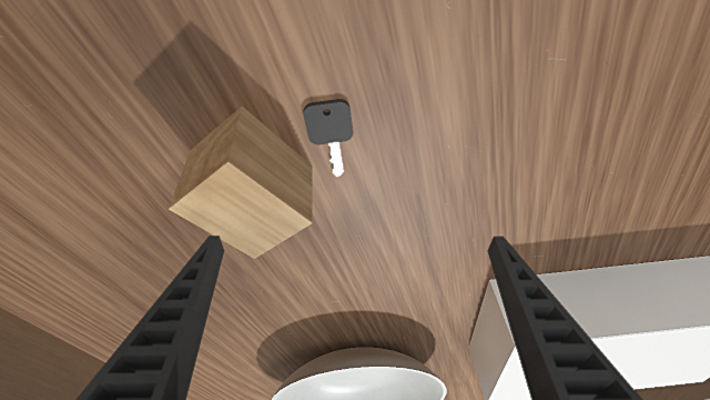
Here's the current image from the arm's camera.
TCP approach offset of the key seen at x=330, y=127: 3 inches
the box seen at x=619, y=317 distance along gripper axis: 2 inches
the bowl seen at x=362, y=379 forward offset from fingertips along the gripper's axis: 3 inches
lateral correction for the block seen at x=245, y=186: 2 inches to the left
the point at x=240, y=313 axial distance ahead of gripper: 3 inches
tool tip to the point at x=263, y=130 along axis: 3 inches
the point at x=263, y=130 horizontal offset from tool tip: 2 inches to the left
